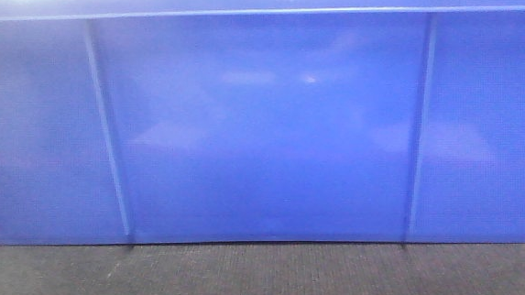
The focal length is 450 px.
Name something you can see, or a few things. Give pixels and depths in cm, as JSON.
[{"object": "blue plastic bin", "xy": [360, 105], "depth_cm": 27.4}]
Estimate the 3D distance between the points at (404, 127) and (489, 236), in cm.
10.6
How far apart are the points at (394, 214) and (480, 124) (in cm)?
8.0
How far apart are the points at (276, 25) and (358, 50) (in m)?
0.050
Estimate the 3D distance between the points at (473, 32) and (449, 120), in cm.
5.3
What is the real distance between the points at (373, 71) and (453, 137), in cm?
6.8
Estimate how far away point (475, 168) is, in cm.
29.5
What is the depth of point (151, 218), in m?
0.314
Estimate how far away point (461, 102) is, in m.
0.276
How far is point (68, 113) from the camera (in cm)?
28.5
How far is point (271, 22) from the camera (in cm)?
25.6
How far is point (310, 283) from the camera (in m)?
0.285
